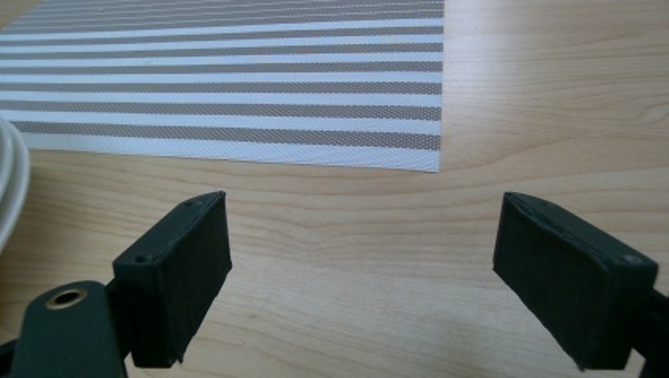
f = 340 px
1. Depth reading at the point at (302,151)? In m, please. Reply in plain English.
The depth is 0.193 m.
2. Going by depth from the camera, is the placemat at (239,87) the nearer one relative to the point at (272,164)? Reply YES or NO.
NO
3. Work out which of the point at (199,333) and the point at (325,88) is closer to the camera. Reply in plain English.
The point at (199,333) is nearer the lens.
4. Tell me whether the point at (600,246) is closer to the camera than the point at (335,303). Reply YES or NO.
YES
